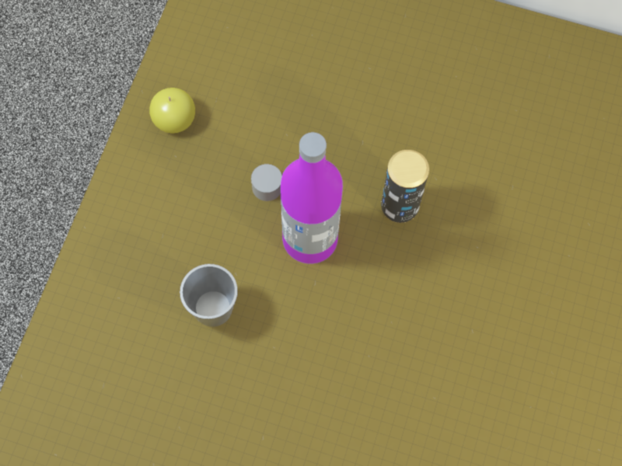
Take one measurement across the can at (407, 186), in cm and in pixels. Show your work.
Real size ≈ 5.2 cm
Edges: (385, 181), (423, 191)
Size in the image = √((423 − 385)² + (191 − 181)²) = 39 px
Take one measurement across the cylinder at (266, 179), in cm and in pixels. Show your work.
Real size ≈ 4.9 cm
Edges: (266, 165), (266, 200)
Size in the image = 200 − 165 = 35 px
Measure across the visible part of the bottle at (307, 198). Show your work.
Real size ≈ 7.3 cm
Edges: (281, 198), (340, 198)
Size in the image = 340 − 281 = 59 px
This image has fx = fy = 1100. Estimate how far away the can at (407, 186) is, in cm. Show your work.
Depth = focal length × real size / size in the image = 1100 × 5.2 / 39 = 146.7 cm
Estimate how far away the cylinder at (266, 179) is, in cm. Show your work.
Depth = focal length × real size / size in the image = 1100 × 4.9 / 35 = 154.0 cm
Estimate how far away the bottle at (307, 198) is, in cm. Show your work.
Depth = focal length × real size / size in the image = 1100 × 7.3 / 59 = 136.1 cm
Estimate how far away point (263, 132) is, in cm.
157.2
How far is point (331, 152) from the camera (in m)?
1.56
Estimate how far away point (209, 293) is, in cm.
148.3
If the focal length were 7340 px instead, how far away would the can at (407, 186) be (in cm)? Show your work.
Depth = focal length × real size / size in the image = 7340 × 5.2 / 39 = 978.7 cm
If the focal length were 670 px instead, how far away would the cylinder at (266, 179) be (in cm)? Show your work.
Depth = focal length × real size / size in the image = 670 × 4.9 / 35 = 93.8 cm
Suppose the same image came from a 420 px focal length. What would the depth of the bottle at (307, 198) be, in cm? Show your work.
Depth = focal length × real size / size in the image = 420 × 7.3 / 59 = 52.0 cm
